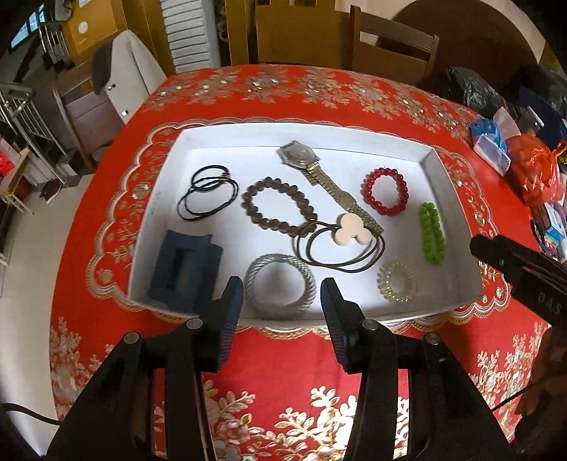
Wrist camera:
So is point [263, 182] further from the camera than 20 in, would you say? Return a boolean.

false

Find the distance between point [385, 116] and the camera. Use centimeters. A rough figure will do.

31

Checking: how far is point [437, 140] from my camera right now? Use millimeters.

297

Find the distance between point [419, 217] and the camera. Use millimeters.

219

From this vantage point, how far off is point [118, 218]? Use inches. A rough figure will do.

8

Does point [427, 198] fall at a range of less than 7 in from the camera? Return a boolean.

false

